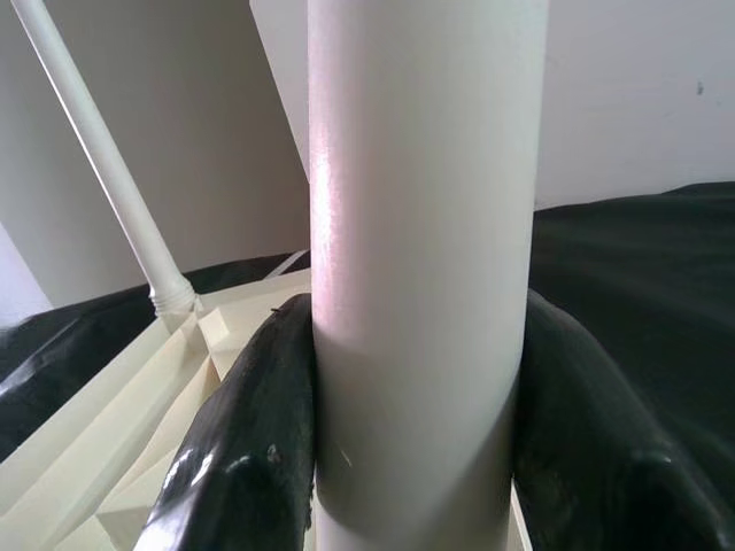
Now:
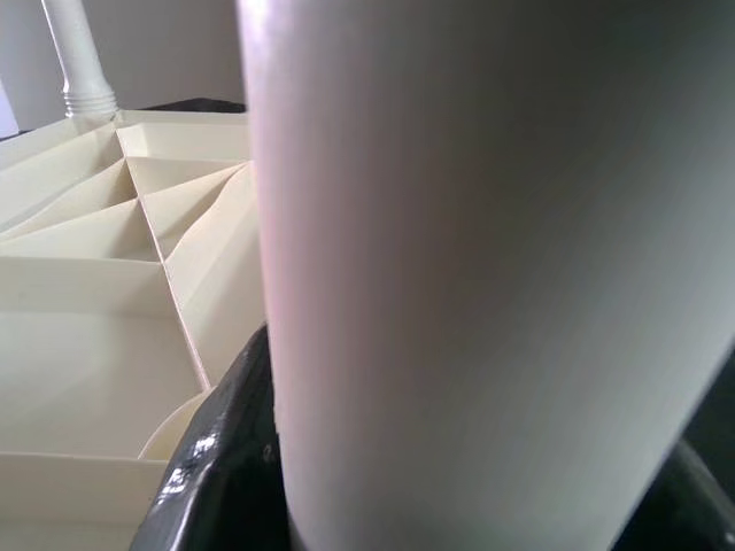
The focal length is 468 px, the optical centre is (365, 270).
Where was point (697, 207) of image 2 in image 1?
out of view
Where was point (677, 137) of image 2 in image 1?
out of view
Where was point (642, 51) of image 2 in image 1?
out of view
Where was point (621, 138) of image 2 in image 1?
out of view
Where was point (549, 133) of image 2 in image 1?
out of view
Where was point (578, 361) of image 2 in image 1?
out of view
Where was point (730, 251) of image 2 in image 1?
out of view
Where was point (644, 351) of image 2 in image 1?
out of view
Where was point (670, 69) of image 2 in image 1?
out of view
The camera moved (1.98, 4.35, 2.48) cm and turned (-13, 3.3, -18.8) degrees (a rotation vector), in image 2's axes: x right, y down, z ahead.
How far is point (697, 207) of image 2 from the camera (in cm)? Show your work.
In image 1: out of view, so can't triangulate
Depth by eye: about 4.4 cm
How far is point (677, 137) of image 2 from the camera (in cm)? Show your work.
In image 1: out of view, so can't triangulate
Depth by eye: about 4.2 cm
